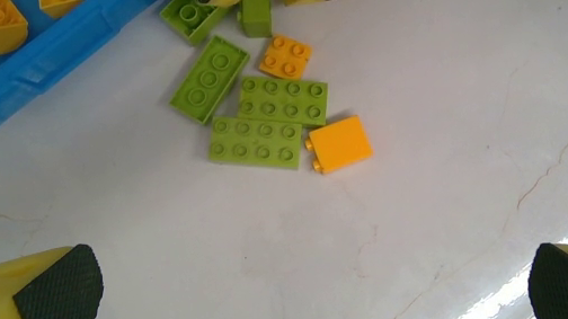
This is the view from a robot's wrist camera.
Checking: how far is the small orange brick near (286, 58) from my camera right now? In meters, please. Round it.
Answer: 0.34 m
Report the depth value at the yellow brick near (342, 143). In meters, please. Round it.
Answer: 0.32 m
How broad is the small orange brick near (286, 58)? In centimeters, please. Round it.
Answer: 3 cm
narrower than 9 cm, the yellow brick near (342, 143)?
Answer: yes
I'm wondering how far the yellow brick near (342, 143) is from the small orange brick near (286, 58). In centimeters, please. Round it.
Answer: 8 cm
